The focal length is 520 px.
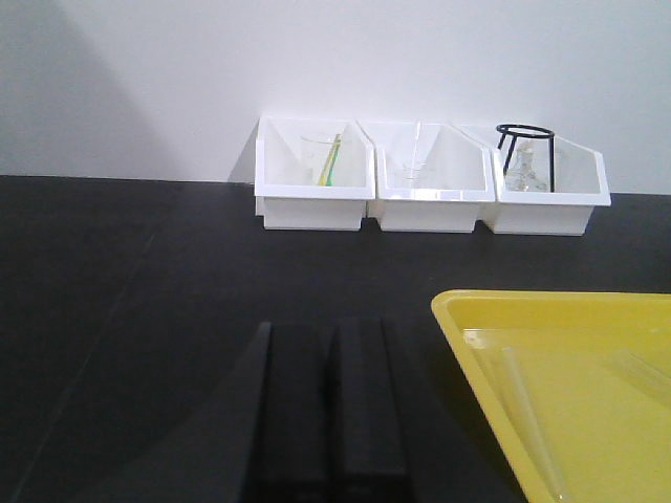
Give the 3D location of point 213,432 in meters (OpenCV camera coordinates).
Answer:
(-0.016, 0.029, 0.075)

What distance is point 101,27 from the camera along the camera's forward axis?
0.751 meters

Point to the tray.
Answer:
(461, 313)

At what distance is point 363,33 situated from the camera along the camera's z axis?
2.590 feet

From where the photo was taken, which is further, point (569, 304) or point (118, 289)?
point (118, 289)

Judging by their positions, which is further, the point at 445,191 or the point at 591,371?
the point at 445,191

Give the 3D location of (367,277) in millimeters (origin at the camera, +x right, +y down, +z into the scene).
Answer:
(48, 51, 565)

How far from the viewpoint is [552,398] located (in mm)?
395

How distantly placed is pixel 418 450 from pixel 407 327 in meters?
0.407

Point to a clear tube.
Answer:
(532, 418)

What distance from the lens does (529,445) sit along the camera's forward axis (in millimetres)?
347

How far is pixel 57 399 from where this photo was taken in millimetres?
365

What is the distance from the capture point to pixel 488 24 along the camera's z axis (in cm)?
80.3

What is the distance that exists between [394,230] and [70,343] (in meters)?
0.413

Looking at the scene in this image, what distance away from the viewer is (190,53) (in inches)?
30.58

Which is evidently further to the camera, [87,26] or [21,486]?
[87,26]

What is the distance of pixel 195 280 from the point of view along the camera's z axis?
53.7cm

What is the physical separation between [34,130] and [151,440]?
2.084 ft

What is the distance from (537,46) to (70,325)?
0.766 meters
